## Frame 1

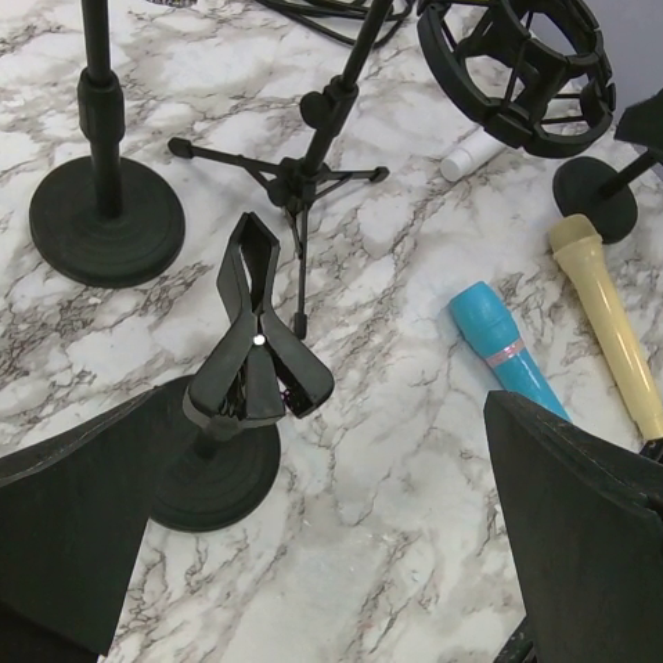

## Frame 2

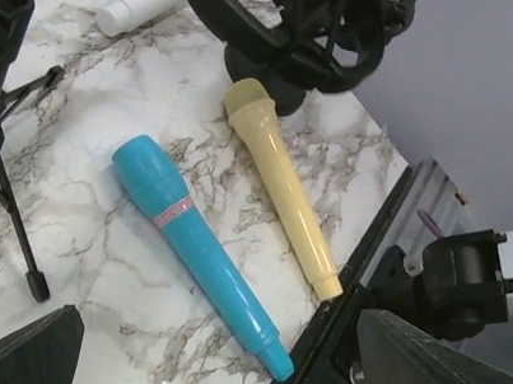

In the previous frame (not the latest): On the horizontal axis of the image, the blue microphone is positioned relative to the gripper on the right.
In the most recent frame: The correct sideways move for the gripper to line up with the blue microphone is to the left.
